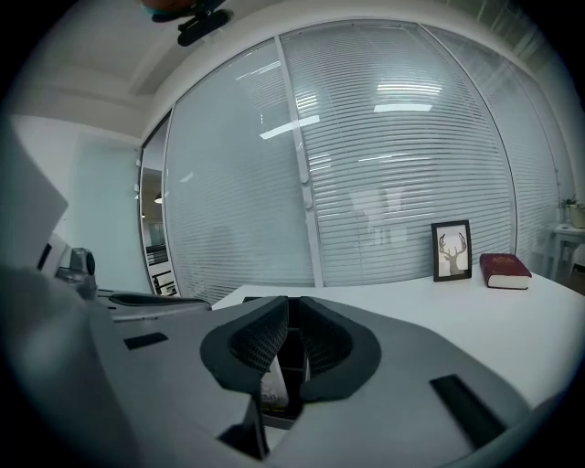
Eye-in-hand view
**Question:** Report the depth value at the spot at pixel 331,236. I need it in metres.
**Answer:** roughly 0.515 meters

**Question:** Report the depth value at the spot at pixel 322,161. I need it in metres.
**Answer:** roughly 0.498 meters

**Question:** Report the depth value at the spot at pixel 296,229. I need it in metres.
**Answer:** roughly 0.551 meters

